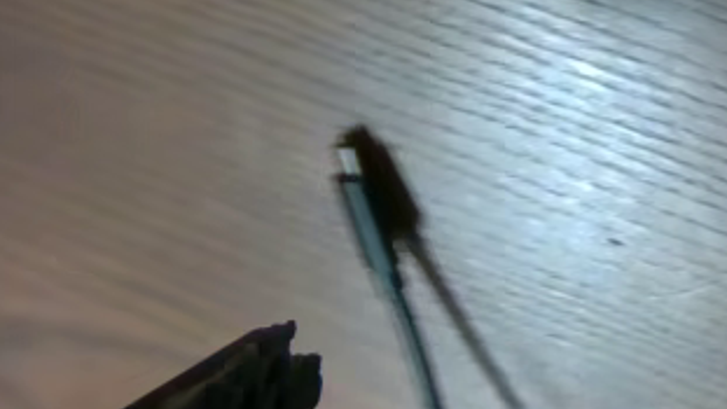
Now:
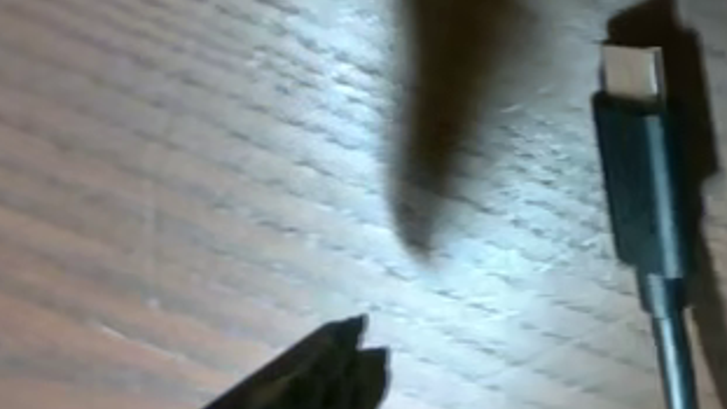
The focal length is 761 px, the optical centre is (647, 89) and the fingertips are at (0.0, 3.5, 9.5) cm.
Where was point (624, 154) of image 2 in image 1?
[349, 207]
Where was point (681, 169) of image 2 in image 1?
[384, 218]
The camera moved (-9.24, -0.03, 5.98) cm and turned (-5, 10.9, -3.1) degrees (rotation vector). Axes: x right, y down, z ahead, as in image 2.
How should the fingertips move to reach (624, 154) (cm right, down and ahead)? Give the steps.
Same point in image 1: (349, 207)
Lens distortion: small
With the camera's turn undone = (349, 207) rotated by (5, -10.9, 3.1) degrees = (165, 126)
Disparity in x = 165 − 624 = -459 px
Pixels from centre = 165 − 647 = -482 px
Depth = (focal length × move right − pixels from centre × move ahead) ÷ disparity = (761 × (-9.24) − (-482) × 5.98) ÷ (-459) = (-7031.64 − (-2882.36)) ÷ (-459) = -4149.28 ÷ (-459) = 9.0 cm
Right of the camera = (x − centre x) × depth ÷ focal length = (624 − 647) × 9.0 ÷ 761 = -0.3 cm
Down from the camera = (y − centre y) × depth ÷ focal length = (154 − 89) × 9.0 ÷ 761 = 0.8 cm
From the fingertips = (right, down, depth) − fingertips = (-0.3, 0.8, 9.0) − (0.0, 3.5, 9.5) = (-0.3, -2.7, -0.5) cm
Would the fingertips close on that exact spot? no
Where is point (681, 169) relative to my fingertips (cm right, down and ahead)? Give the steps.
Same point in image 1: (384, 218)
Lens distortion: small
With the camera's turn undone = (384, 218) rotated by (5, -10.9, 3.1) degrees = (207, 139)
Disparity in x = 207 − 681 = -474 px
Pixels from centre = 207 − 647 = -440 px
Depth = (focal length × move right − pixels from centre × move ahead) ÷ disparity = (761 × (-9.24) − (-440) × 5.98) ÷ (-474) = (-7031.64 − (-2631.2)) ÷ (-474) = -4400.44 ÷ (-474) = 9.3 cm
Right of the camera = (x − centre x) × depth ÷ focal length = (681 − 647) × 9.3 ÷ 761 = 0.4 cm
Down from the camera = (y − centre y) × depth ÷ focal length = (169 − 89) × 9.3 ÷ 761 = 1.0 cm
From the fingertips = (right, down, depth) − fingertips = (0.4, 1.0, 9.3) − (0.0, 3.5, 9.5) = (0.4, -2.5, -0.2) cm
Would the fingertips close on that exact spot? no
